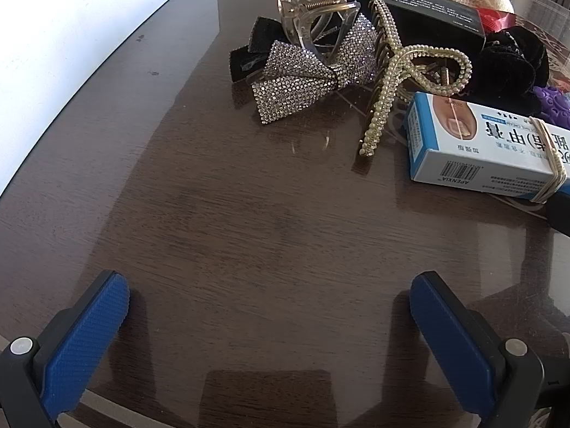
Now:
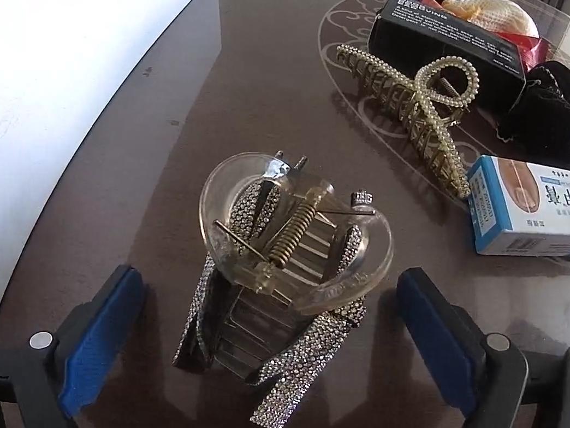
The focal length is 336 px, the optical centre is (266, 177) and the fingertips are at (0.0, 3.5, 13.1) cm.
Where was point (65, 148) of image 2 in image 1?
[54, 103]
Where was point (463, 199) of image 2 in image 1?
[404, 135]
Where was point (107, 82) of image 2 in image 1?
[104, 45]
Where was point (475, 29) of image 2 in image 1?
[442, 0]
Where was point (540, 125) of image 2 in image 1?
[494, 78]
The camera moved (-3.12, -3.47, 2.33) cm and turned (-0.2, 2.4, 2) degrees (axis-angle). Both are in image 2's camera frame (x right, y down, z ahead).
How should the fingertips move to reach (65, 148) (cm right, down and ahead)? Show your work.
Match in image 1: (54, 103)
Lens distortion: too large to triangulate
Depth ~ 14.8 cm
Right of the camera ~ -10.2 cm
Down from the camera ~ -1.5 cm
From the fingertips = (right, down, depth) - fingertips = (-10.2, -1.5, 14.8) - (0.0, 3.5, 13.1) = (-10.2, -5.0, 1.7) cm
Would the fingertips close on that exact spot? no
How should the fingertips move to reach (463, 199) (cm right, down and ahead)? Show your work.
Match in image 1: (404, 135)
Lens distortion: too large to triangulate
Depth ~ 14.1 cm
Right of the camera ~ 9.4 cm
Down from the camera ~ 1.0 cm
From the fingertips = (right, down, depth) - fingertips = (9.4, 1.0, 14.1) - (0.0, 3.5, 13.1) = (9.4, -2.5, 1.0) cm
Would the fingertips close on that exact spot? no
